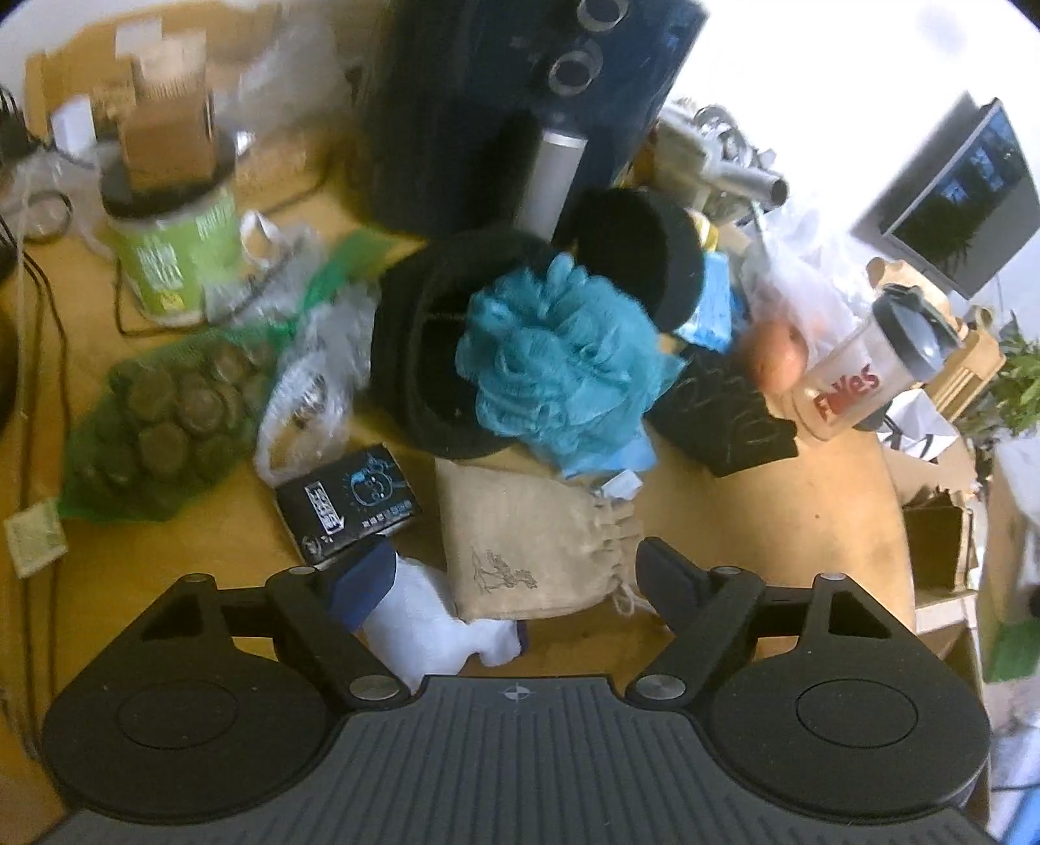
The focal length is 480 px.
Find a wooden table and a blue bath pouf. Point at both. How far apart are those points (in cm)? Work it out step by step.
Wooden table: pixel (780, 520), depth ~ 38.1 cm
Blue bath pouf: pixel (559, 358), depth ~ 25.5 cm
Gap across the image ~ 24.5 cm
Depth gap = 38.1 - 25.5 = 12.6 cm
Distance = sqrt(gap across the image**2 + depth gap**2) = sqrt(24.5**2 + 12.6**2) = 27.6 cm
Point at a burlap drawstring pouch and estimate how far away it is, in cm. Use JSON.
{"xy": [527, 546], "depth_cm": 25.0}
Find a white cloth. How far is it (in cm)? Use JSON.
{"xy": [429, 618], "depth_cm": 21.3}
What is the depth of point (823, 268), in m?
0.480
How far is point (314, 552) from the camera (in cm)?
23.0
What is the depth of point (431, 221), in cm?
37.3
